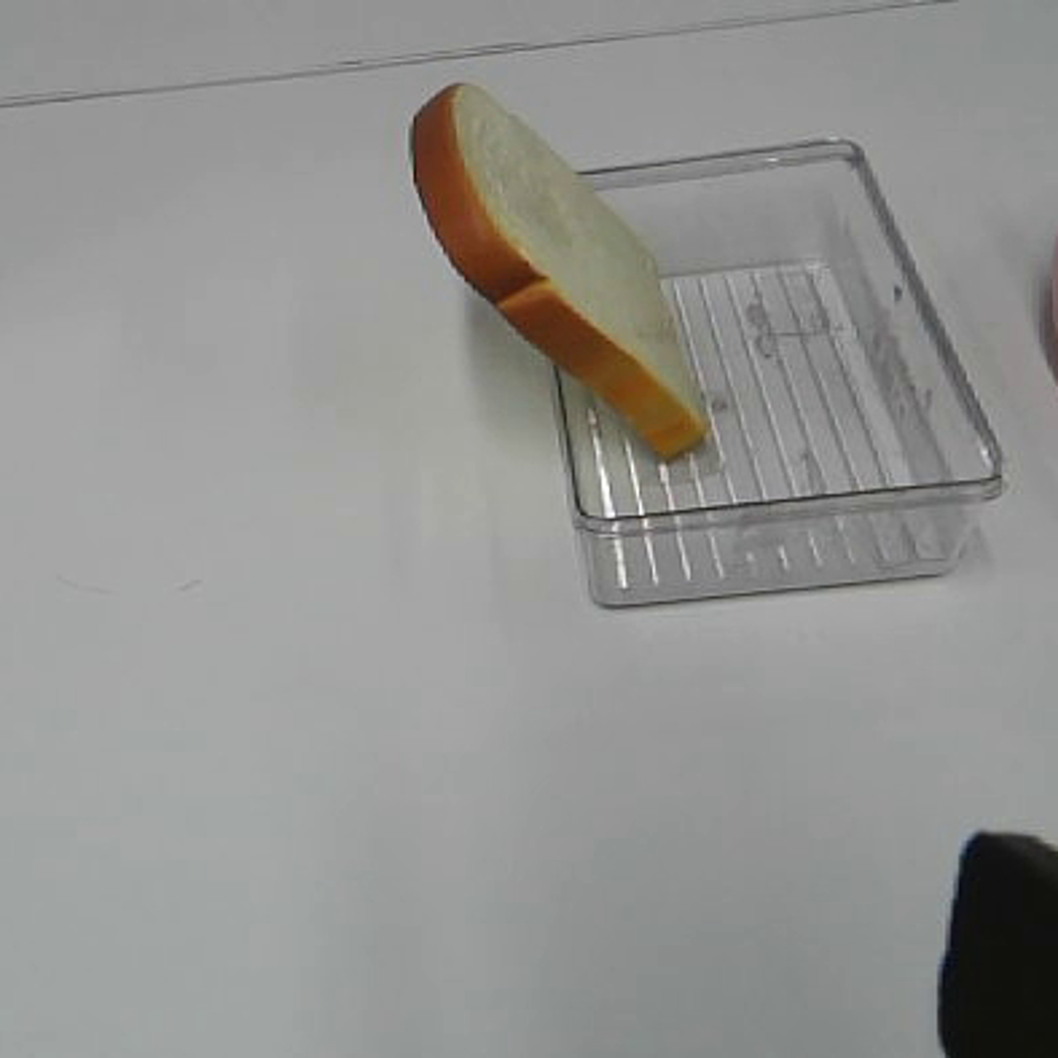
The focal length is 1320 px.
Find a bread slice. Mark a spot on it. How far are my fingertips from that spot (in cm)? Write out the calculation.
Where the fingertips would meet: at (416, 933), depth: about 12.1 cm
Bread slice: at (524, 229), depth: about 43.3 cm
Forward = object depth - fingertip depth = 43.3 - 12.1 = 31.2 cm
Right of the fingertips: about 3.5 cm
Down from the fingertips: about -14.8 cm
Straight-line distance = sqrt(forward^2 + right^2 + down^2) = sqrt(31.2^2 + 3.5^2 + (-14.8)^2) = 34.7 cm
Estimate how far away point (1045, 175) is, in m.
0.574
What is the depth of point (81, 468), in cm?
51.7
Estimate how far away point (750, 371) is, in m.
0.514
